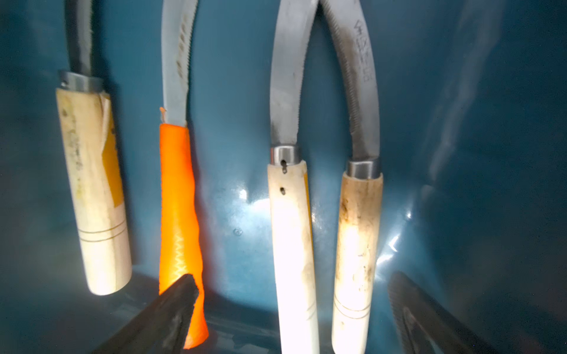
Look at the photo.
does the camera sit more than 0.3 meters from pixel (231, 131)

no

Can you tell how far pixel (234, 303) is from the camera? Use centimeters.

15.6 centimeters

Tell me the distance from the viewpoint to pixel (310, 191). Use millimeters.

119 millimeters

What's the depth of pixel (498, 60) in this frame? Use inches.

3.3 inches

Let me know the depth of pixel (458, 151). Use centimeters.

9.7 centimeters

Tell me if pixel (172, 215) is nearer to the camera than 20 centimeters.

yes

